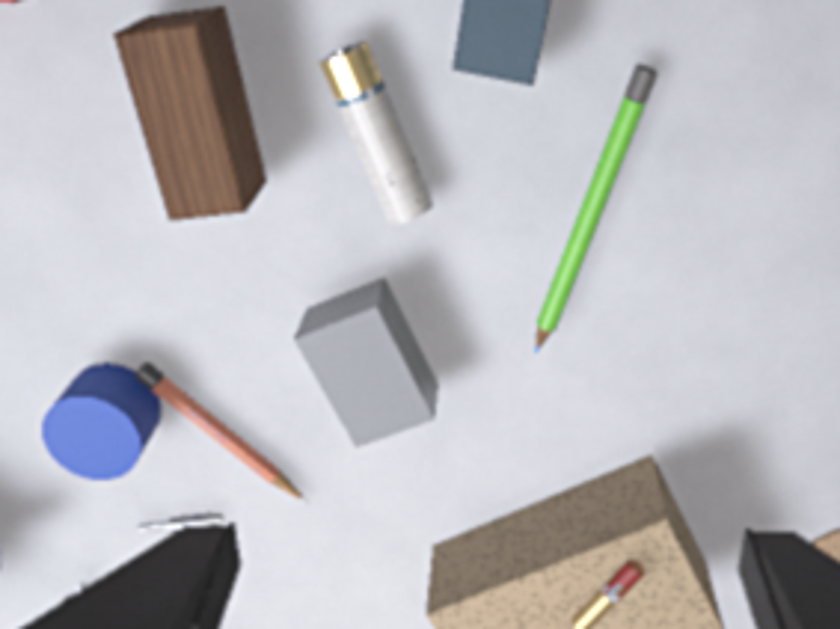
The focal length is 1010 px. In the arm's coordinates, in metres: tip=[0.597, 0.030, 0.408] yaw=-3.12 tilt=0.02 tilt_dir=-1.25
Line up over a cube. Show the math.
Cube: at (503, 28)
Spot straight below the gripper: (500, 71)
Error right in the picture: about 0.000 m
Error up in the picture: about 0.021 m
Picture right, in the arm's axes = (cos(yaw), sin(yaw)) = (cos(-3.12), sin(-3.12)) = (-1.000, -0.022)
Picture up, in the arm's axes = (-sin(yaw), cos(yaw)) = (0.022, -1.000)
Move = error right * picture right + error up * picture up = 0.000 * (-1.000, -0.022) + 0.021 * (0.022, -1.000) = (0.000, -0.021) m
Target = tip + move = (0.597, 0.030) + (0.000, -0.021) = (0.597, 0.009) m
Length of the move = sqrt(0.000^2 + (-0.021)^2) = 0.021 m
Already lined up (within 0.02 m)? 0.021 >= 0.02, so no
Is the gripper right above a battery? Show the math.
Battery: at (378, 132)
Spot straight below the gripper: (500, 71)
Error right in the picture: about -0.049 m
Error up in the picture: about -0.020 m
Picture right, in the arm's axes = (cos(yaw), sin(yaw)) = (cos(-3.12), sin(-3.12)) = (-1.000, -0.022)
Picture up, in the arm's axes = (-sin(yaw), cos(yaw)) = (0.022, -1.000)
Move = error right * picture right + error up * picture up = -0.049 * (-1.000, -0.022) + (-0.020) * (0.022, -1.000) = (0.049, 0.021) m
Target = tip + move = (0.597, 0.030) + (0.049, 0.021) = (0.646, 0.051) m
Length of the move = sqrt(0.049^2 + 0.021^2) = 0.053 m
Lined up (within 0.02 m)? 0.053 >= 0.02, so no
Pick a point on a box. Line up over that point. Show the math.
Box: at (553, 571)
Spot straight below the gripper: (500, 71)
Error right in the picture: about 0.029 m
Error up in the picture: about -0.212 m
Picture right, in the arm's axes = (cos(yaw), sin(yaw)) = (cos(-3.12), sin(-3.12)) = (-1.000, -0.022)
Picture up, in the arm's axes = (-sin(yaw), cos(yaw)) = (0.022, -1.000)
Move = error right * picture right + error up * picture up = 0.029 * (-1.000, -0.022) + (-0.212) * (0.022, -1.000) = (-0.034, 0.211) m
Target = tip + move = (0.597, 0.030) + (-0.034, 0.211) = (0.563, 0.241) m
Length of the move = sqrt((-0.034)^2 + 0.211^2) = 0.214 m
Already lined up (within 0.02 m)? 0.214 >= 0.02, so no
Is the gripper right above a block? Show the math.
Block: at (194, 111)
Spot straight below the gripper: (500, 71)
Error right in the picture: about -0.115 m
Error up in the picture: about -0.008 m
Picture right, in the arm's axes = (cos(yaw), sin(yaw)) = (cos(-3.12), sin(-3.12)) = (-1.000, -0.022)
Picture up, in the arm's axes = (-sin(yaw), cos(yaw)) = (0.022, -1.000)
Move = error right * picture right + error up * picture up = -0.115 * (-1.000, -0.022) + (-0.008) * (0.022, -1.000) = (0.115, 0.011) m
Target = tip + move = (0.597, 0.030) + (0.115, 0.011) = (0.712, 0.041) m
Length of the move = sqrt(0.115^2 + 0.011^2) = 0.116 m
Lined up (within 0.02 m)? 0.116 >= 0.02, so no
